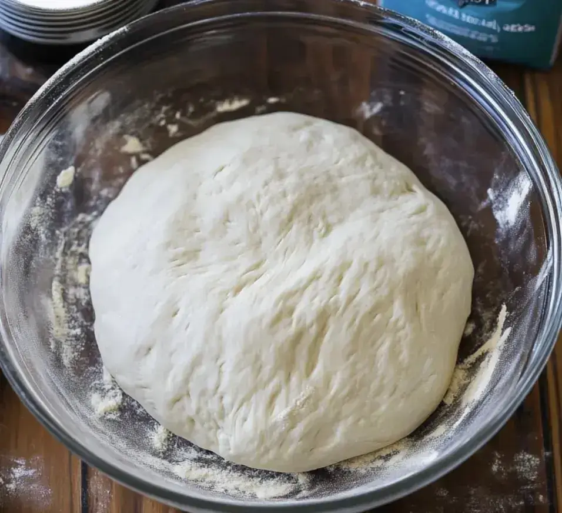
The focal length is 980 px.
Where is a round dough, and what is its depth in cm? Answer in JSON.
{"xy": [280, 292], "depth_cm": 48.0}
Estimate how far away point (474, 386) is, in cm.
49.9
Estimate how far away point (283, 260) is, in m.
0.494
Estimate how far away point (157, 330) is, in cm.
48.4
